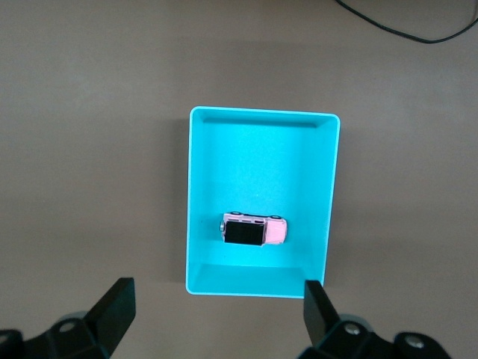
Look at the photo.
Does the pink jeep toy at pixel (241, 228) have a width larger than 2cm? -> Yes
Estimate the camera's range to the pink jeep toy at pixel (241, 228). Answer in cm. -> Approximately 53.3cm.
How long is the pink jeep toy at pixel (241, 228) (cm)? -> Roughly 12.6cm at its longest.
